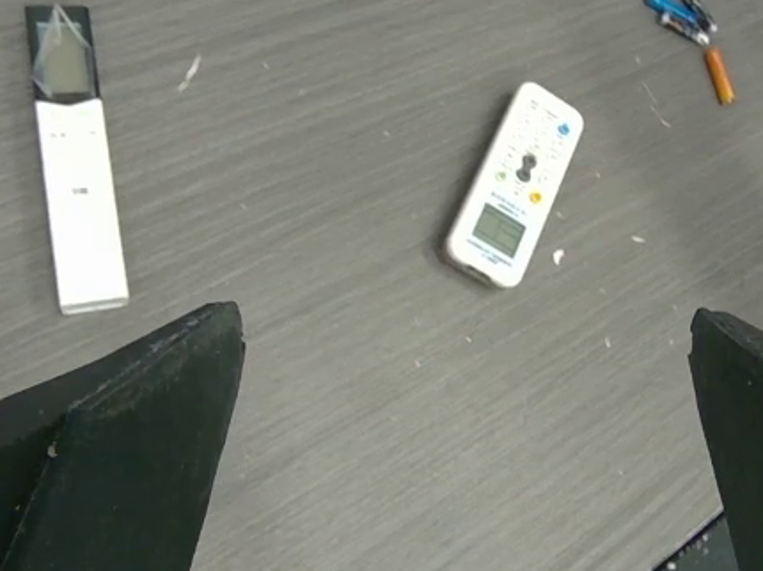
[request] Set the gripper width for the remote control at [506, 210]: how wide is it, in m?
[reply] 0.048 metres
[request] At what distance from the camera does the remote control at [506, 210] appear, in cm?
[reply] 45.3 centimetres
